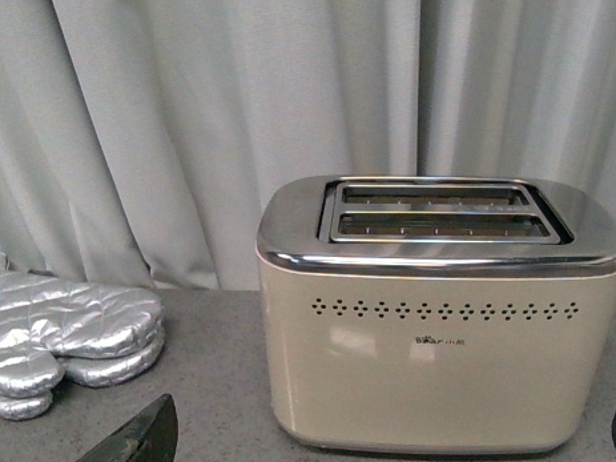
fingertips → the toaster @ [439, 309] (millimeters) = 243
